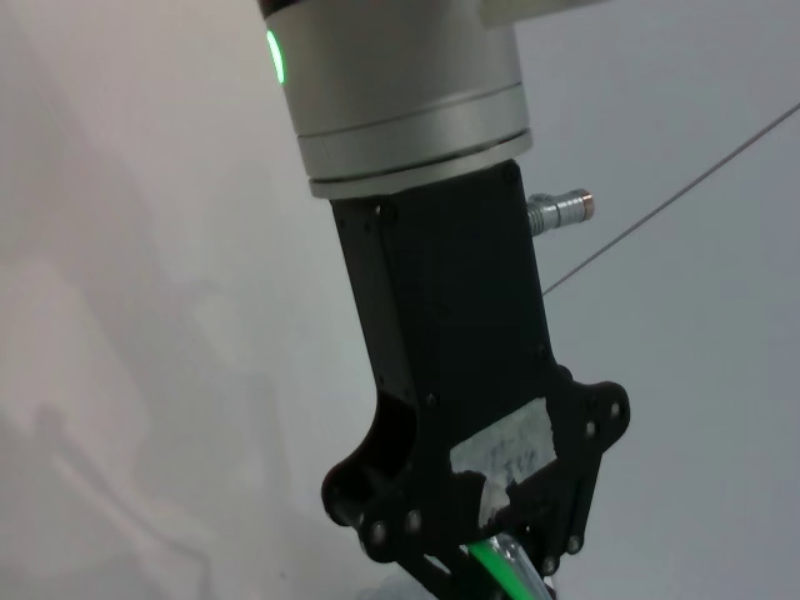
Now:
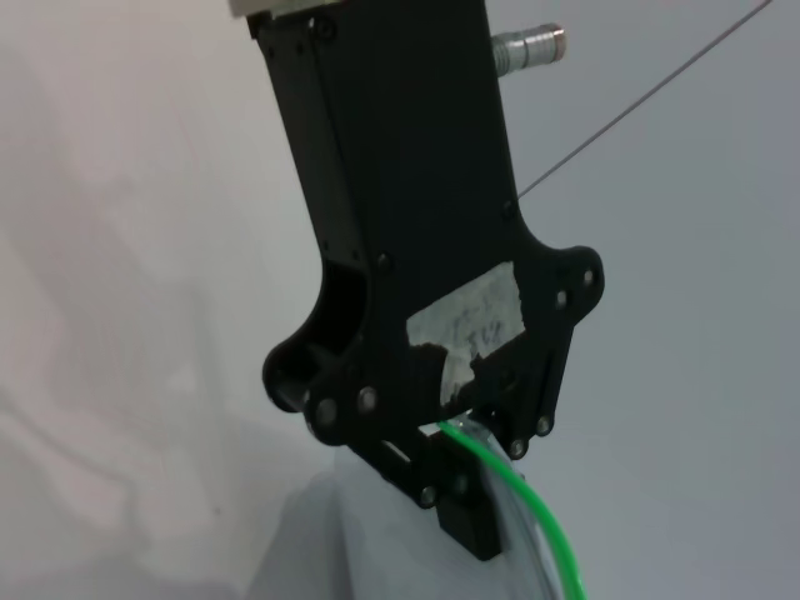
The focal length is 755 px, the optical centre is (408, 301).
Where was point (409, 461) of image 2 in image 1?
[449, 573]
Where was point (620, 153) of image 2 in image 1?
[666, 245]
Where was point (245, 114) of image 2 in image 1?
[314, 221]
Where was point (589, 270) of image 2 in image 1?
[615, 403]
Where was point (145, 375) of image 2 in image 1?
[219, 464]
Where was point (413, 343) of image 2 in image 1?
[455, 470]
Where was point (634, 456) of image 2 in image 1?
[680, 547]
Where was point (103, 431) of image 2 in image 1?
[180, 516]
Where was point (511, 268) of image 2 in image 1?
[544, 403]
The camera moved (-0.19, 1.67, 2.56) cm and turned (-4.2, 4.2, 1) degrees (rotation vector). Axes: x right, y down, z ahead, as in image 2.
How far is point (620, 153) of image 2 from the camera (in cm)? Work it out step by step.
Match in image 1: (666, 245)
Lens distortion: small
With the camera's turn undone = (666, 245) rotated by (4.2, -4.2, -1) degrees = (606, 187)
Shift in y = 187 - 153 = 34 px
Pixels from centre = 187 - 301 = -114 px
Depth = (focal length * move down - pixels from centre * move ahead) / shift = (755 * 1.67 - (-114) * 2.56) / 34 = (1260.85 - (-291.84)) / 34 = 1552.69 / 34 = 45.7 cm
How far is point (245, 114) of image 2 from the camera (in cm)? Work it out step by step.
Match in image 1: (314, 221)
Lens distortion: small
With the camera's turn undone = (314, 221) rotated by (4.2, -4.2, -1) degrees = (254, 165)
Shift in y = 165 - 114 = 51 px
Pixels from centre = 165 - 301 = -136 px
Depth = (focal length * move down - pixels from centre * move ahead) / shift = (755 * 1.67 - (-136) * 2.56) / 51 = (1260.85 - (-348.16)) / 51 = 1609.01 / 51 = 31.5 cm
